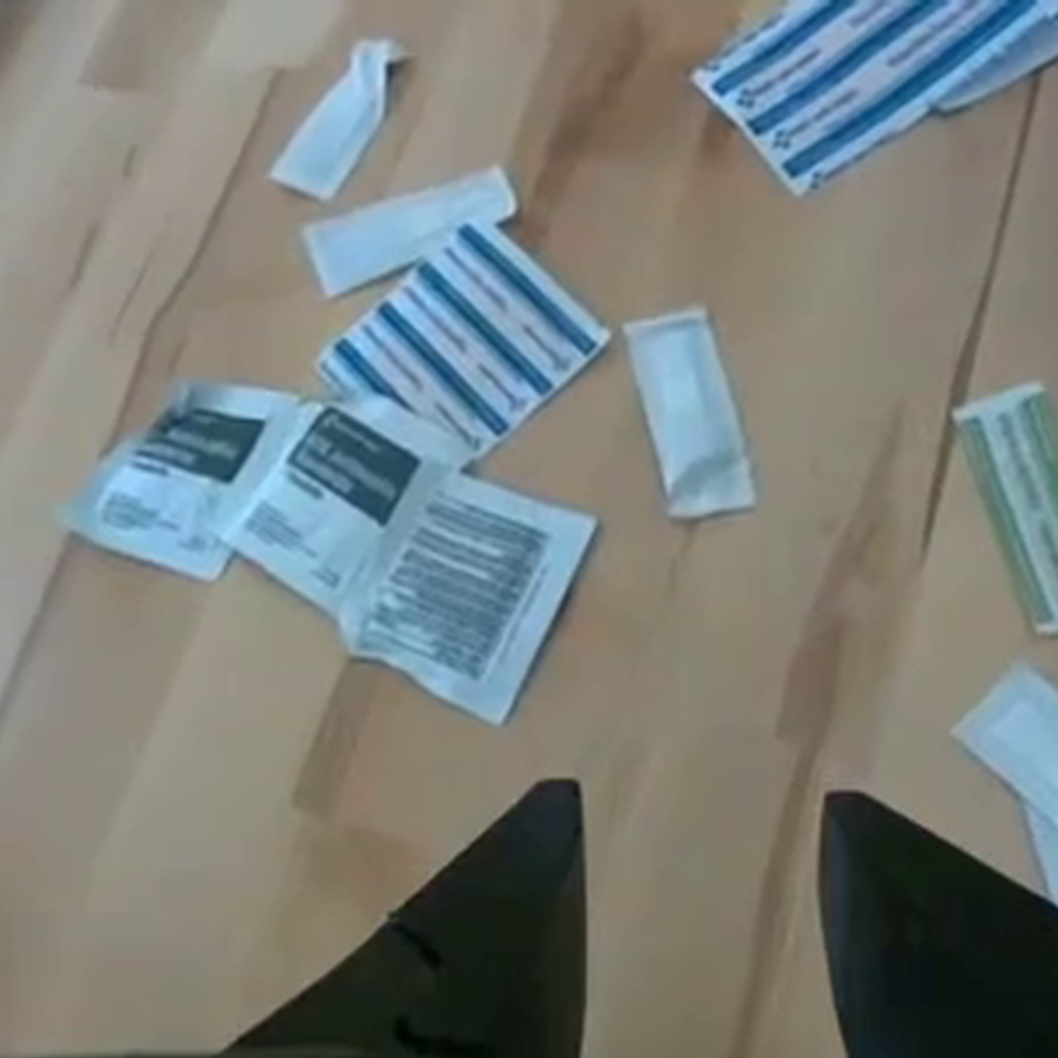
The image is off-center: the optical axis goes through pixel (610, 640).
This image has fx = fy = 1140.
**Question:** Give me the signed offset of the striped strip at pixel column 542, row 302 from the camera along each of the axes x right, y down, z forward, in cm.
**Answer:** (-1.8, -9.1, 30.6)

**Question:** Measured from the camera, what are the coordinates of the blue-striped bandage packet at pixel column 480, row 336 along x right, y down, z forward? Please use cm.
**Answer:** (-3.5, -8.2, 30.7)

